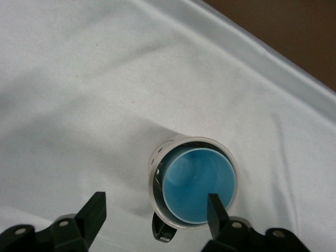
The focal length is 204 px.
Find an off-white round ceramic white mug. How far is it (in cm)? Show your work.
Position in the image: (157, 164)
Opposite edges: (189, 136), (198, 227)
Apparent size = √((198 - 189)² + (227 - 136)²) = 91 px
True size ≈ 9.1 cm
Distance = focal length × true size / apparent size = 204 × 9.1 / 91 = 20.4 cm
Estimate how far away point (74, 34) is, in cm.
25.6
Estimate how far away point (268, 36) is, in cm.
29.6
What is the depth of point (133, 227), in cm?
27.9
